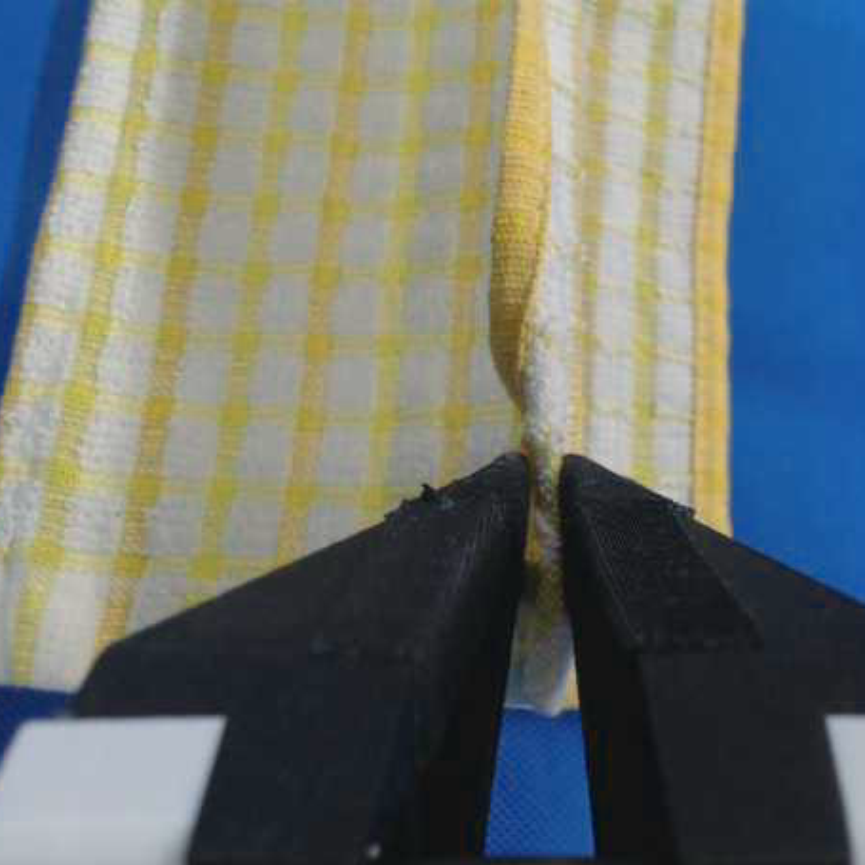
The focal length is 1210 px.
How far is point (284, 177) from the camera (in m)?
0.23
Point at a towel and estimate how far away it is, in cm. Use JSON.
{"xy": [324, 286], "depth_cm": 22.7}
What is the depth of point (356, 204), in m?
0.23
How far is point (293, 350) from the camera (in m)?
0.22
